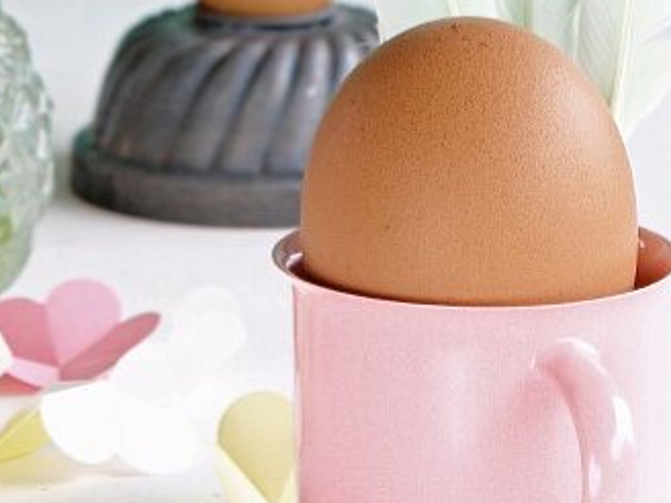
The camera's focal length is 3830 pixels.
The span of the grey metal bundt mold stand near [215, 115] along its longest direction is 6.2 centimeters.
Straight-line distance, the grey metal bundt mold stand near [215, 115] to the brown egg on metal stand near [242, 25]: 2.4 centimeters.
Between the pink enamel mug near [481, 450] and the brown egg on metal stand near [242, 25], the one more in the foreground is the pink enamel mug.
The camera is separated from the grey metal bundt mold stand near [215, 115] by 68.4 centimeters.
